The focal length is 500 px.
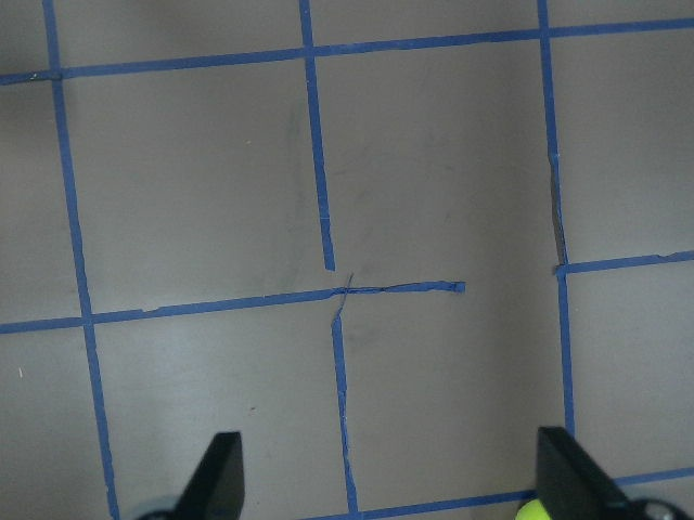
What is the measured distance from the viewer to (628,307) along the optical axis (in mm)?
522

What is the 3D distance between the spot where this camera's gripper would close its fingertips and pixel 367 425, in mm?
370

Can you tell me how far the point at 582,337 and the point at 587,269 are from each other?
0.233 ft

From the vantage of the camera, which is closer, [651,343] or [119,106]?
[119,106]

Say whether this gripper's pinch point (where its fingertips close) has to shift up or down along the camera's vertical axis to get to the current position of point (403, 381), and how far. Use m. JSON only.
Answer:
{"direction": "down", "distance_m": 0.065}

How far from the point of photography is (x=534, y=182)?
1.671ft

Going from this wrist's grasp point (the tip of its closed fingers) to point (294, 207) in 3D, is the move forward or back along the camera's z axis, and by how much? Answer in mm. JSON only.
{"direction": "forward", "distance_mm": 337}

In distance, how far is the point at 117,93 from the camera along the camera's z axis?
482 mm

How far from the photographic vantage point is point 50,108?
18.87 inches

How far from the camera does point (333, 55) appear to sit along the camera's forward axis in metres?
0.491

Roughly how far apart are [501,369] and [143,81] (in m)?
0.456

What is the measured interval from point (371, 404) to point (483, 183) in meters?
0.251

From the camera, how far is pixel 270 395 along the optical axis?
0.507 metres

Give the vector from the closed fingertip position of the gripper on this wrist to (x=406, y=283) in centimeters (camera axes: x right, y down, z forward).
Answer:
(4.6, -3.6, 34.8)

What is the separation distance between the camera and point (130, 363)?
49.7 cm

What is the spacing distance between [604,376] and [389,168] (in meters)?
0.311

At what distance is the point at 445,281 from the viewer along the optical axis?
51.0 centimetres

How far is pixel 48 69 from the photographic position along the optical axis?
1.566 feet

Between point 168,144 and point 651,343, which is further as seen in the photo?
point 651,343

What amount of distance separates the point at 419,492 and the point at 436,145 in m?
0.356

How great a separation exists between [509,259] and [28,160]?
0.480 m

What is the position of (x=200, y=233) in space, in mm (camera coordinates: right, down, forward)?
(-145, -28, 494)

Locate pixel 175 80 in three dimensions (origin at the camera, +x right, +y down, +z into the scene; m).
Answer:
(-0.167, -0.175, 0.484)

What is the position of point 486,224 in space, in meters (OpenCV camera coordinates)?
(0.139, -0.038, 0.509)
